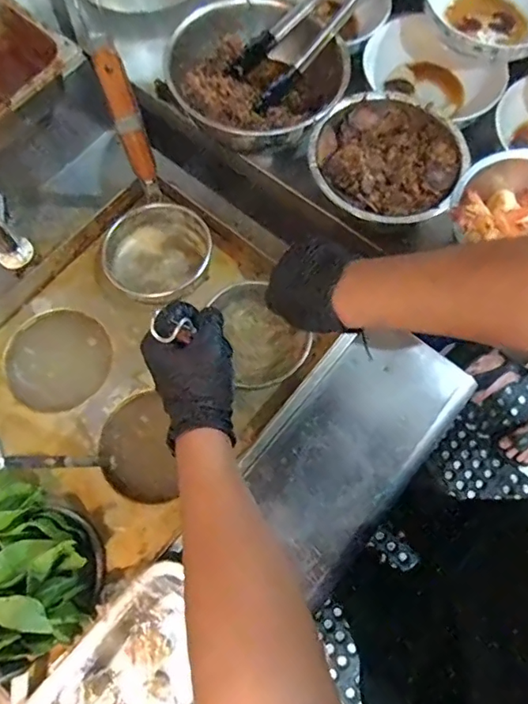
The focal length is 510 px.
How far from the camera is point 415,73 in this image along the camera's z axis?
67.3cm

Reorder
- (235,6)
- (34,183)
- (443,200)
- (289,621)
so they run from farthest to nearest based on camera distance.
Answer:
(34,183)
(235,6)
(443,200)
(289,621)

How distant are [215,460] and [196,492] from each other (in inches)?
1.09

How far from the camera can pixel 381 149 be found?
1.952 feet

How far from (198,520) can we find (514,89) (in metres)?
0.631

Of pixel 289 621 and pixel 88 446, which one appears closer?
pixel 289 621

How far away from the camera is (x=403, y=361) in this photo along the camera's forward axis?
622 millimetres

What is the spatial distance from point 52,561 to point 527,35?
810 millimetres

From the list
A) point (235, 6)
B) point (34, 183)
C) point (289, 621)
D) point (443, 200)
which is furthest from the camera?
point (34, 183)

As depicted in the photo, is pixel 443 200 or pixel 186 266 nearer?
pixel 443 200

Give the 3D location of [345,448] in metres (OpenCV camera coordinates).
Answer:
(0.095, 0.111, 0.597)

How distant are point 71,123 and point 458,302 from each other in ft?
1.900

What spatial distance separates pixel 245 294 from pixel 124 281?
154mm

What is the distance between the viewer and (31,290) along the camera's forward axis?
0.642 metres

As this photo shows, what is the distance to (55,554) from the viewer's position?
0.489m

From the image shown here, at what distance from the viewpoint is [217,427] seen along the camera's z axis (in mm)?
427

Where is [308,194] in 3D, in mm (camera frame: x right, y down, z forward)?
(55, -193, 633)

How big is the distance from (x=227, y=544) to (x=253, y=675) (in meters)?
0.080

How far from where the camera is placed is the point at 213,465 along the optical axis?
15.29 inches

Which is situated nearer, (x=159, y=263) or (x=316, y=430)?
(x=316, y=430)

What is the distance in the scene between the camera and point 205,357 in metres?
0.435

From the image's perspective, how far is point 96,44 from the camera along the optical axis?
0.524 m

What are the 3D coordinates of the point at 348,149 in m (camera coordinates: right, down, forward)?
(0.093, -0.222, 0.567)
